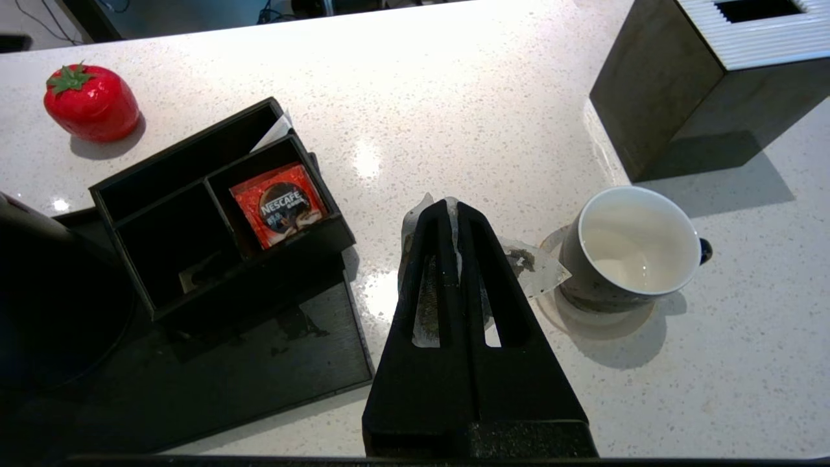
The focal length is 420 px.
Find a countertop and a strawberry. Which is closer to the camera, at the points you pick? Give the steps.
Countertop: at (454, 116), depth ≈ 48.5 cm
Strawberry: at (90, 103), depth ≈ 41.2 cm
Comparison: 41.2 < 48.5
Closer to the camera: strawberry
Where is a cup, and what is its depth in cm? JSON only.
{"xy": [632, 250], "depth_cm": 34.7}
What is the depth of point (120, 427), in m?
0.341
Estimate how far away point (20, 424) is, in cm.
34.1
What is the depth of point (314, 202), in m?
0.369
